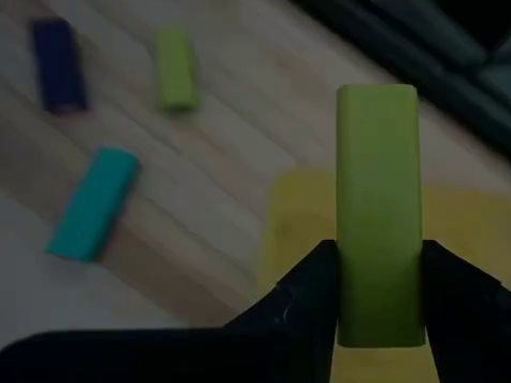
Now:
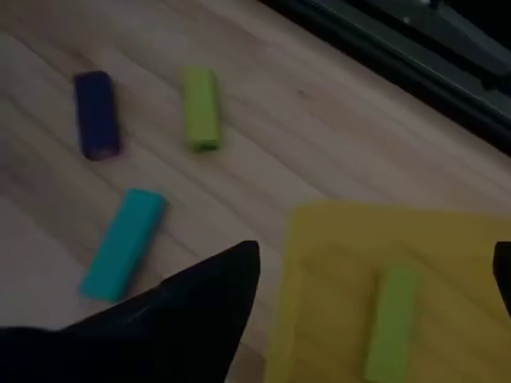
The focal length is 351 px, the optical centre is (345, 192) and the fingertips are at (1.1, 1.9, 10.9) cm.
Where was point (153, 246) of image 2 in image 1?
[127, 206]
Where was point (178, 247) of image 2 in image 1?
[152, 208]
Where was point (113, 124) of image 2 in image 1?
[78, 80]
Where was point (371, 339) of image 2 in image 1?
[346, 297]
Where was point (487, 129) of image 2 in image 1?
[455, 109]
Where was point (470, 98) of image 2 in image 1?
[438, 79]
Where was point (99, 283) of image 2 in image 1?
[69, 243]
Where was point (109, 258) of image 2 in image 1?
[79, 218]
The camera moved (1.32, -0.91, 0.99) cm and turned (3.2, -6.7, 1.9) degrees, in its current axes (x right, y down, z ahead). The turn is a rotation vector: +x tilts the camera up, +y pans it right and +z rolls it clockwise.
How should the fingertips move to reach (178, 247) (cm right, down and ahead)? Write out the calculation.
Same point in image 1: (152, 208)
Lens distortion: small
Corrected for the turn = (152, 208) rotated by (-3.2, 6.7, -1.9) degrees = (203, 232)
Disparity in x = 203 - 178 = 25 px
Pixels from centre = 203 - 345 = -142 px
Depth = (focal length · move right - pixels from centre · move ahead) / disparity = (351 · 1.32 - (-142) · 0.99) / 25 = (463.32 - (-140.58)) / 25 = 603.9 / 25 = 24.2 cm
Right of the camera ≈ -11.7 cm
Down from the camera ≈ 3.8 cm
From the fingertips = (right, down, depth) - fingertips = (-11.7, 3.8, 24.2) - (1.1, 1.9, 10.9) = (-12.8, 1.9, 13.3) cm
Between the fingers? no
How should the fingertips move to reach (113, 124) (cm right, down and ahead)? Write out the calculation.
Same point in image 1: (78, 80)
Lens distortion: small
Corrected for the turn = (78, 80) rotated by (-3.2, 6.7, -1.9) degrees = (138, 116)
Disparity in x = 138 - 113 = 25 px
Pixels from centre = 138 - 345 = -207 px
Depth = (focal length · move right - pixels from centre · move ahead) / disparity = (351 · 1.32 - (-207) · 0.99) / 25 = (463.32 - (-204.93)) / 25 = 668.25 / 25 = 26.7 cm
Right of the camera ≈ -17.9 cm
Down from the camera ≈ -5.3 cm
From the fingertips = (right, down, depth) - fingertips = (-17.9, -5.3, 26.7) - (1.1, 1.9, 10.9) = (-19.0, -7.2, 15.8) cm
Between the fingers? no
